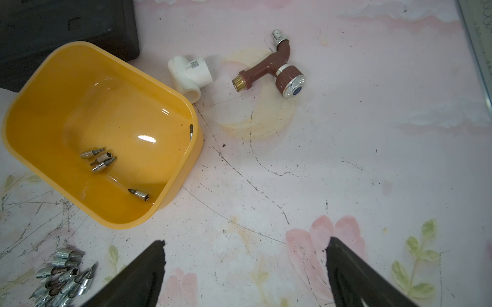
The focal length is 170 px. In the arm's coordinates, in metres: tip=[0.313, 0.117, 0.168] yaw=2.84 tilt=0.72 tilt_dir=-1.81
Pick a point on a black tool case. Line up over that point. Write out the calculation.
Black tool case: at (40, 24)
Where the gripper would land: (250, 217)
Gap right in the picture ≈ -0.304 m
Gap up in the picture ≈ 0.249 m
Picture right, in the arm's axes = (cos(yaw), sin(yaw)) = (cos(2.84), sin(2.84)) = (-0.955, 0.297)
Picture up, in the arm's axes = (-sin(yaw), cos(yaw)) = (-0.297, -0.955)
Move = gap right * picture right + gap up * picture up = -0.304 * (-0.955, 0.297) + 0.249 * (-0.297, -0.955) = (0.216, -0.328) m
New position = tip + move = (0.313, 0.117) + (0.216, -0.328) = (0.529, -0.211) m
Length of the move = sqrt(0.216^2 + (-0.328)^2) = 0.393 m
Already lined up (within 0.02 m)? 0.393 >= 0.02, so no
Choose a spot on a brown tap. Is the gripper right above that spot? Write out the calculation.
Brown tap: at (289, 82)
Where the gripper would land: (250, 217)
Gap right in the picture ≈ 0.055 m
Gap up in the picture ≈ 0.169 m
Picture right, in the arm's axes = (cos(yaw), sin(yaw)) = (cos(2.84), sin(2.84)) = (-0.955, 0.297)
Picture up, in the arm's axes = (-sin(yaw), cos(yaw)) = (-0.297, -0.955)
Move = gap right * picture right + gap up * picture up = 0.055 * (-0.955, 0.297) + 0.169 * (-0.297, -0.955) = (-0.103, -0.145) m
New position = tip + move = (0.313, 0.117) + (-0.103, -0.145) = (0.210, -0.028) m
Length of the move = sqrt((-0.103)^2 + (-0.145)^2) = 0.178 m
Lined up (within 0.02 m)? 0.178 >= 0.02, so no
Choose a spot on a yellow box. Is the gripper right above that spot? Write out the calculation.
Yellow box: at (88, 102)
Where the gripper would land: (250, 217)
Gap right in the picture ≈ -0.272 m
Gap up in the picture ≈ 0.166 m
Picture right, in the arm's axes = (cos(yaw), sin(yaw)) = (cos(2.84), sin(2.84)) = (-0.955, 0.297)
Picture up, in the arm's axes = (-sin(yaw), cos(yaw)) = (-0.297, -0.955)
Move = gap right * picture right + gap up * picture up = -0.272 * (-0.955, 0.297) + 0.166 * (-0.297, -0.955) = (0.210, -0.239) m
New position = tip + move = (0.313, 0.117) + (0.210, -0.239) = (0.523, -0.122) m
Length of the move = sqrt(0.210^2 + (-0.239)^2) = 0.318 m
Lined up (within 0.02 m)? 0.318 >= 0.02, so no
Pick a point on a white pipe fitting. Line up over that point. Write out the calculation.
White pipe fitting: at (190, 74)
Where the gripper would land: (250, 217)
Gap right in the picture ≈ -0.087 m
Gap up in the picture ≈ 0.188 m
Picture right, in the arm's axes = (cos(yaw), sin(yaw)) = (cos(2.84), sin(2.84)) = (-0.955, 0.297)
Picture up, in the arm's axes = (-sin(yaw), cos(yaw)) = (-0.297, -0.955)
Move = gap right * picture right + gap up * picture up = -0.087 * (-0.955, 0.297) + 0.188 * (-0.297, -0.955) = (0.027, -0.205) m
New position = tip + move = (0.313, 0.117) + (0.027, -0.205) = (0.340, -0.088) m
Length of the move = sqrt(0.027^2 + (-0.205)^2) = 0.207 m
Already lined up (within 0.02 m)? 0.207 >= 0.02, so no
